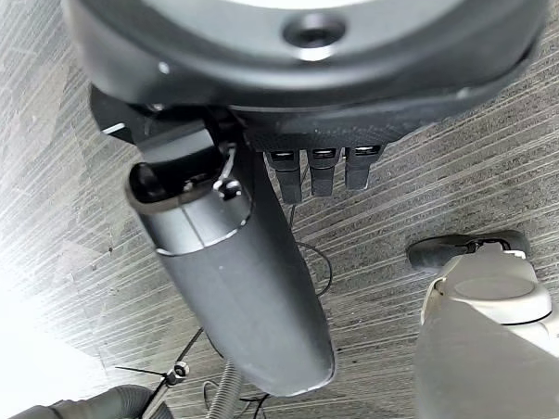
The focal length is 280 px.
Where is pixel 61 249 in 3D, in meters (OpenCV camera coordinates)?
(-0.866, 0.162, 1.121)

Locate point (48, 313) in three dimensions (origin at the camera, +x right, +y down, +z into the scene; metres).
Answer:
(-1.002, 0.454, 1.207)

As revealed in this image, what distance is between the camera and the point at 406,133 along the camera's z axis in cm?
7.3

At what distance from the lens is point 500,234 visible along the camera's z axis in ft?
1.642

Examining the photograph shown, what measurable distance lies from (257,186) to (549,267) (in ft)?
2.110

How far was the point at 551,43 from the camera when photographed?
454mm

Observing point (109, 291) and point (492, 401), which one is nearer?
point (492, 401)

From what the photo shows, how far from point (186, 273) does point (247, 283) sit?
0.052 feet

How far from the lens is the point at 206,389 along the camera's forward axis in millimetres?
850

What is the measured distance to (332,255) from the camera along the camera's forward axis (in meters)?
0.647

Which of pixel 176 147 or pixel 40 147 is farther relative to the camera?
pixel 40 147

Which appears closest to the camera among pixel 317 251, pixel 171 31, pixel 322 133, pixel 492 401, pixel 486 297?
pixel 171 31

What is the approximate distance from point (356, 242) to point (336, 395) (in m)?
0.402

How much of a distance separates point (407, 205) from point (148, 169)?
576 millimetres

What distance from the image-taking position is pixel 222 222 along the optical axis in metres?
0.068

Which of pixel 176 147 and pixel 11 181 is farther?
pixel 11 181

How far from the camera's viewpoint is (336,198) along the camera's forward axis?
2.064 ft

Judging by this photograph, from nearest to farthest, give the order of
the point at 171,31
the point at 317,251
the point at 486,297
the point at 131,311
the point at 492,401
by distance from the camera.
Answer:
the point at 171,31
the point at 492,401
the point at 486,297
the point at 317,251
the point at 131,311

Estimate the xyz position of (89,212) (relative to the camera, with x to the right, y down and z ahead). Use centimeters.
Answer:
(-68.6, 1.3, 102.5)

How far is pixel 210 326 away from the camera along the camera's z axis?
3.26 inches

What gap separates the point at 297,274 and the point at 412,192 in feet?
1.784

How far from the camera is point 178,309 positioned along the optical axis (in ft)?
2.874

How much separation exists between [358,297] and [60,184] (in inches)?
45.28
